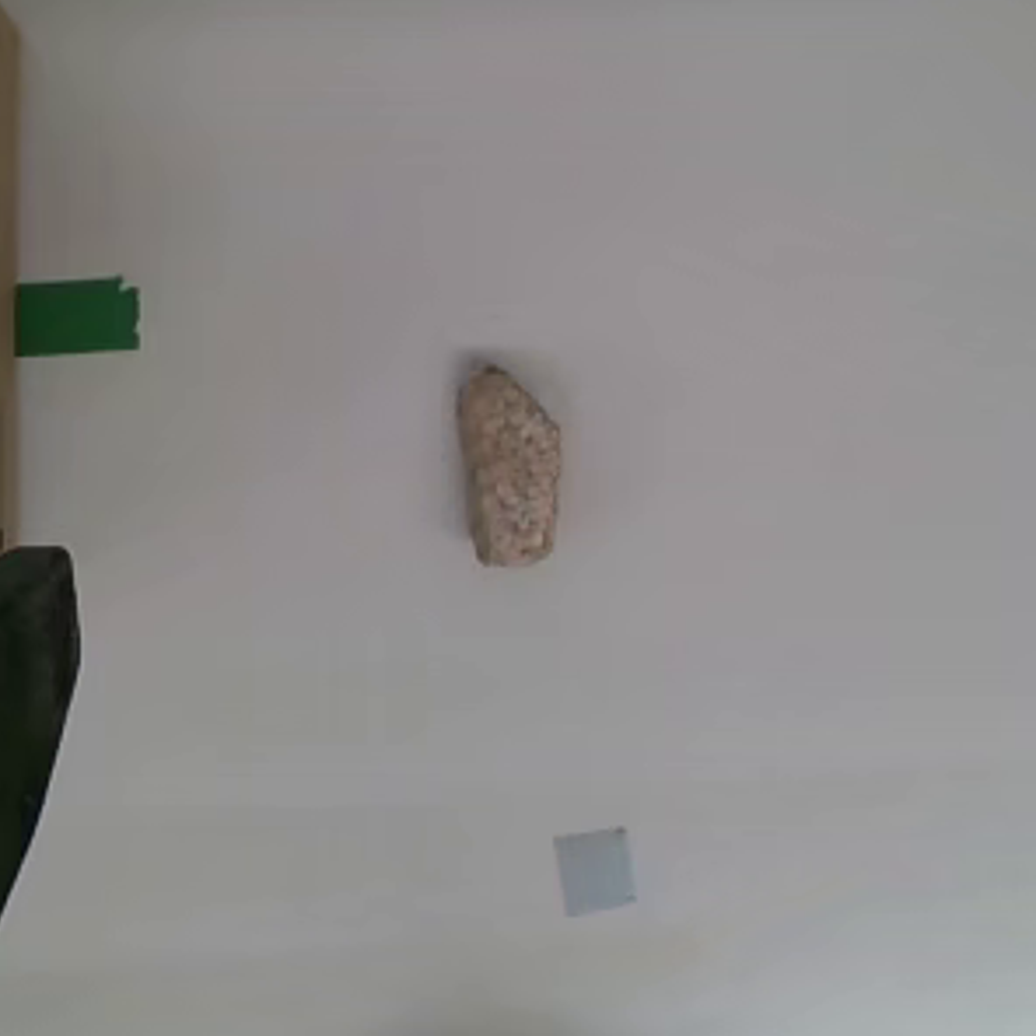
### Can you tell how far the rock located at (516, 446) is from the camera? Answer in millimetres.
Roughly 447 mm from the viewpoint.

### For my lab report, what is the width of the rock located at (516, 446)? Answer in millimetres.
Approximately 30 mm.

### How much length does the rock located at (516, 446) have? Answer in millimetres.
It's 61 mm long.

